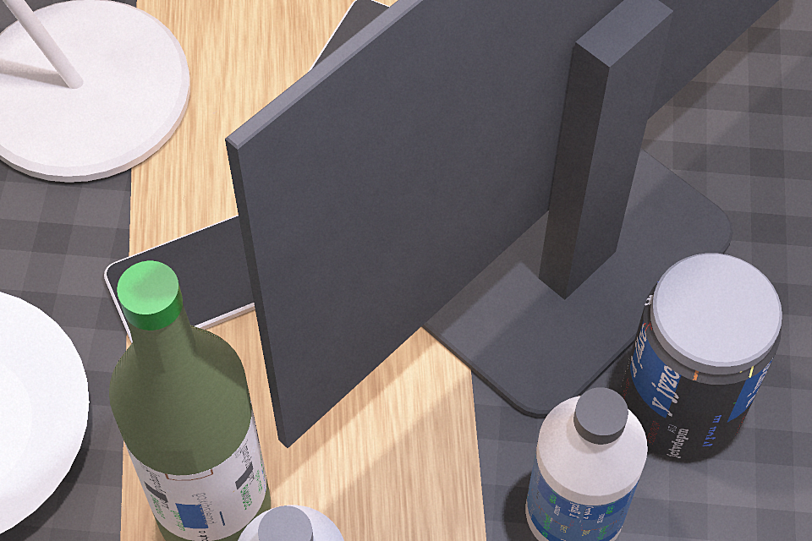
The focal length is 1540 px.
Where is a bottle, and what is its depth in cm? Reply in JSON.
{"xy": [185, 415], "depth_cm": 82.3}
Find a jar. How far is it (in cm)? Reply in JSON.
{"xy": [701, 353], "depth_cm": 91.5}
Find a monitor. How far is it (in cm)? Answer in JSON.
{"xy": [461, 181], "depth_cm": 86.5}
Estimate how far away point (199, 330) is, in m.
0.831
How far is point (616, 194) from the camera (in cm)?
101.2
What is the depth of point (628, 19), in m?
0.863
